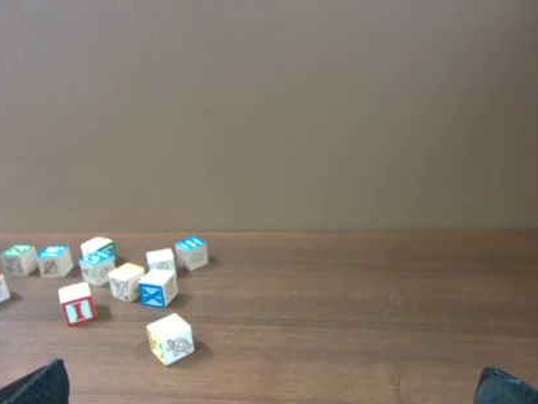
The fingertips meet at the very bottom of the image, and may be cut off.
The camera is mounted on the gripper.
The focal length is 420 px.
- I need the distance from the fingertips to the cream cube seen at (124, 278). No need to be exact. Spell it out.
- sixteen inches
